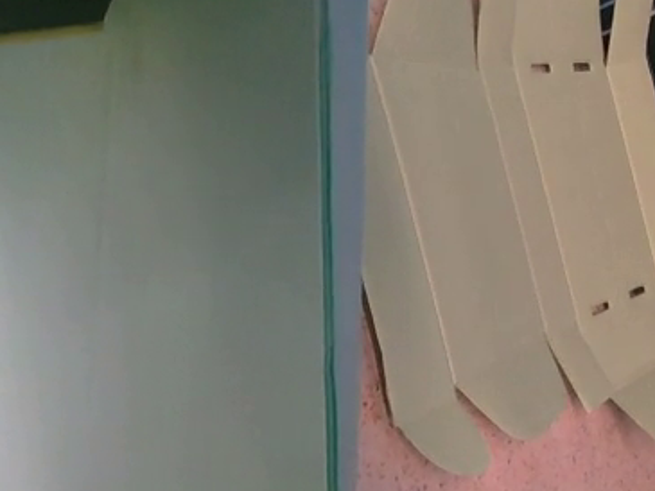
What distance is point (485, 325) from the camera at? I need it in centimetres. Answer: 31.7 centimetres
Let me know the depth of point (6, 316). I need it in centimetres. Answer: 16.2 centimetres
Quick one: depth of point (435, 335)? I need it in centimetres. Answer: 28.5 centimetres
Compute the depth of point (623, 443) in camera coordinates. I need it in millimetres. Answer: 410 millimetres
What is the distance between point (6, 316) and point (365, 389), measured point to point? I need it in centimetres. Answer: 13.8 centimetres
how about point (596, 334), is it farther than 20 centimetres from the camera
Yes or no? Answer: yes
